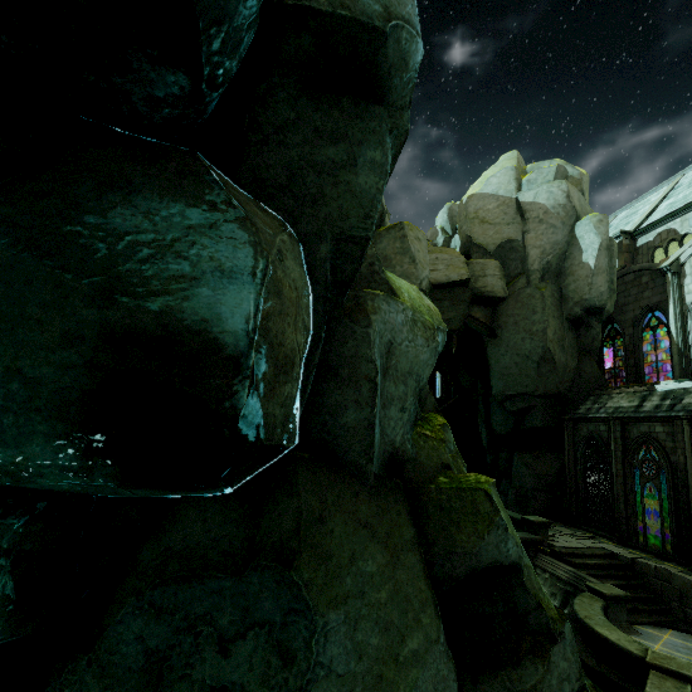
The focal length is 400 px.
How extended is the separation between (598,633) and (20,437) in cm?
1449

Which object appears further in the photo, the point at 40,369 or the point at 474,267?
the point at 474,267

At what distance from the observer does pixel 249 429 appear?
10.8 feet

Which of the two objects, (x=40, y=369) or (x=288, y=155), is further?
(x=288, y=155)

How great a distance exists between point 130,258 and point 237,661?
4.29 m

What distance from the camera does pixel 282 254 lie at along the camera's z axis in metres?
3.98

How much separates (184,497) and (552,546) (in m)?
18.1

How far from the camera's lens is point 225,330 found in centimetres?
318

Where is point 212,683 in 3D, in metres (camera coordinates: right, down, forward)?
(-1.45, 3.64, 4.22)

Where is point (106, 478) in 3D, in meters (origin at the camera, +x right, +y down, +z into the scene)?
(-1.96, 1.08, 3.18)

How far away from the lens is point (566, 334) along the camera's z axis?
2339cm

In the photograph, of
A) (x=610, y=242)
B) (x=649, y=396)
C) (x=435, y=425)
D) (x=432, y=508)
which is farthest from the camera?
(x=610, y=242)

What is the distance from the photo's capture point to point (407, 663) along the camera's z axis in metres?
4.61

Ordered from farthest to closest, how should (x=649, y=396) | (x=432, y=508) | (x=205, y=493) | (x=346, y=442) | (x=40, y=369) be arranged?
(x=649, y=396), (x=432, y=508), (x=346, y=442), (x=205, y=493), (x=40, y=369)

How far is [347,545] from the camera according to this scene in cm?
491

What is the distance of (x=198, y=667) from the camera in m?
4.31

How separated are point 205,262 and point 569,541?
21132 mm

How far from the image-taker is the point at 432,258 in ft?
79.0

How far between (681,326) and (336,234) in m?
23.3

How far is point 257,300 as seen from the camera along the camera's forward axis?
11.1ft

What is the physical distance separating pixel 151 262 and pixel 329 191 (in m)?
2.66

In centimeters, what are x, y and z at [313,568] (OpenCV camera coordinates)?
(-37, 252, 452)

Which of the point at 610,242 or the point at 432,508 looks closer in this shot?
the point at 432,508
